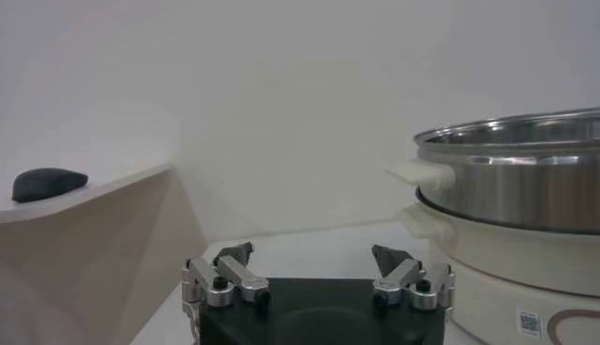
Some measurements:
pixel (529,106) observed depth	63 cm
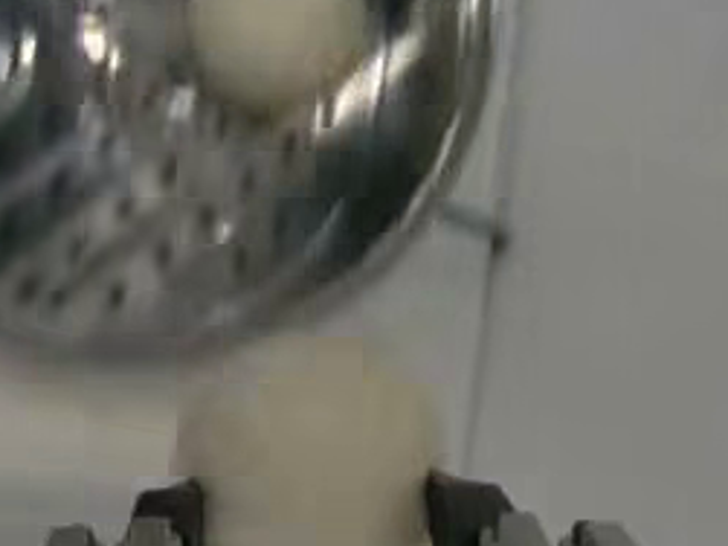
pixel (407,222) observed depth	34 cm
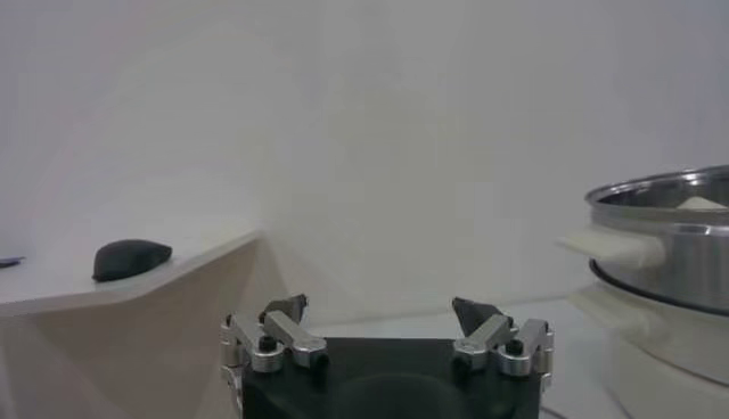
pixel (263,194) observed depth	71 cm
